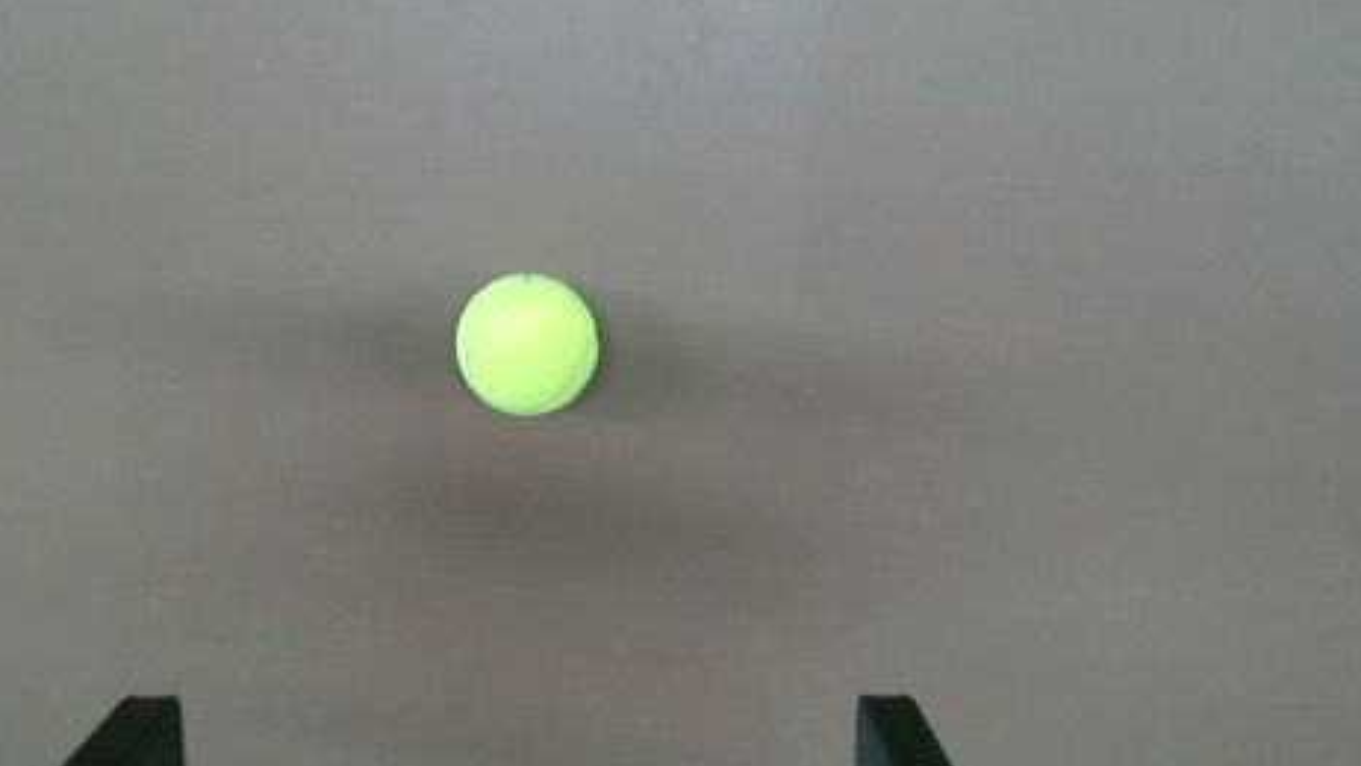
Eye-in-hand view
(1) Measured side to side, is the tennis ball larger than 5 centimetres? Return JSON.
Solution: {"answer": true}
